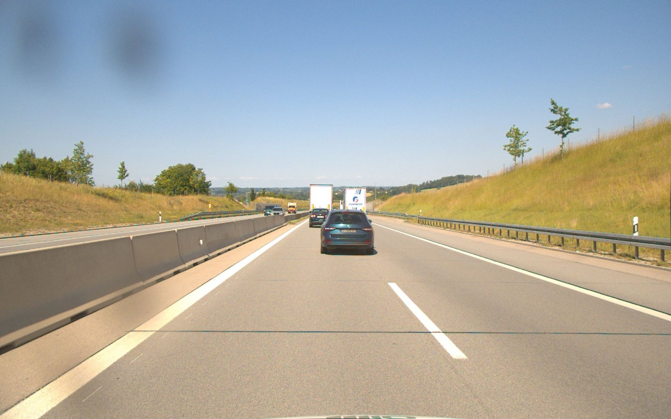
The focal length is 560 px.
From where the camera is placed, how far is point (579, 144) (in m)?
45.6

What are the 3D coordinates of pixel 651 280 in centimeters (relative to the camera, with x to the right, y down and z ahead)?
(696, 159, 1265)

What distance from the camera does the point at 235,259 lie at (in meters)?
16.7

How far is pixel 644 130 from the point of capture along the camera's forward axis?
1465 inches

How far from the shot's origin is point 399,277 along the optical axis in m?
12.6

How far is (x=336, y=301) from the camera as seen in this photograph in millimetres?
9368

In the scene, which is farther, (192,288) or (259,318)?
(192,288)

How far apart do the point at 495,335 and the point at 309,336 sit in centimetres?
228

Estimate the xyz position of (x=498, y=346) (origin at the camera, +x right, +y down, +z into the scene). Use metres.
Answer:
(1.75, 1.49, 6.29)

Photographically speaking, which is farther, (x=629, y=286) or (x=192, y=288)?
(x=629, y=286)

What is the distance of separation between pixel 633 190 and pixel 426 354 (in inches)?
915

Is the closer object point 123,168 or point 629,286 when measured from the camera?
point 629,286

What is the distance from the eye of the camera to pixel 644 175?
27.5 meters

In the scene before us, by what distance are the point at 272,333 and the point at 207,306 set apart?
7.89 feet

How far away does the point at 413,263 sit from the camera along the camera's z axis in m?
16.0

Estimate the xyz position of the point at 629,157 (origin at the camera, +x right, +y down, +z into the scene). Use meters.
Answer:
(17.32, -2.77, 33.90)

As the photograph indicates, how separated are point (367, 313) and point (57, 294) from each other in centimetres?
428

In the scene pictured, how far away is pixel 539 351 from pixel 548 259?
40.1 ft

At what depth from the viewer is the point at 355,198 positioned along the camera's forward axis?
69.2 m

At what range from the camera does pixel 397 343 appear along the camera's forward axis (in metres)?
6.47

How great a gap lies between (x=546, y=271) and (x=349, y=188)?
55.3m

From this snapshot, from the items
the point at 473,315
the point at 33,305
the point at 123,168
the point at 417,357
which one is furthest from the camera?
the point at 123,168

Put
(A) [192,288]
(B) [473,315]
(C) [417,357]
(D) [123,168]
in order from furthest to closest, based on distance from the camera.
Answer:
1. (D) [123,168]
2. (A) [192,288]
3. (B) [473,315]
4. (C) [417,357]
